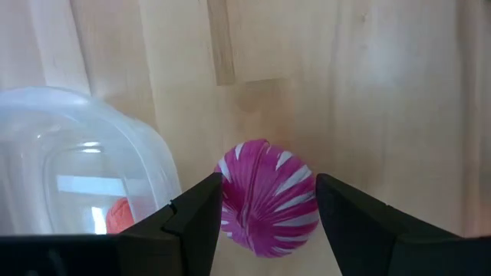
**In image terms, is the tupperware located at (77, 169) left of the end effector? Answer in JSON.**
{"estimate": true}

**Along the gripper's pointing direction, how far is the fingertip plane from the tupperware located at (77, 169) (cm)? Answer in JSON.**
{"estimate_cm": 6}

